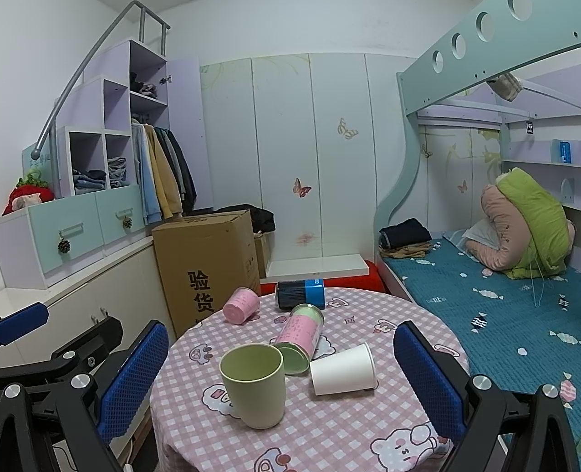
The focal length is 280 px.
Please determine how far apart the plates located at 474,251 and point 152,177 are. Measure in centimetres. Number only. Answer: plates not visible
Where in the image do you see the tabletop, and how far from the camera (in centimetres)? Answer: 325,440, 28.3 centimetres
Which is further into the scene, point 305,112 or point 121,415? Answer: point 305,112
